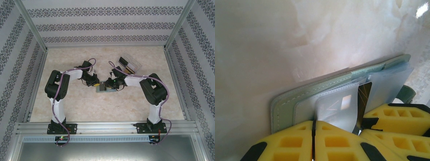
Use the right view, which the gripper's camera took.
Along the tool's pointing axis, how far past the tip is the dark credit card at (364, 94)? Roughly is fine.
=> 1 in.
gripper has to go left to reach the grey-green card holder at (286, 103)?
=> Yes.
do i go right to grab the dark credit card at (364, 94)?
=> Yes.
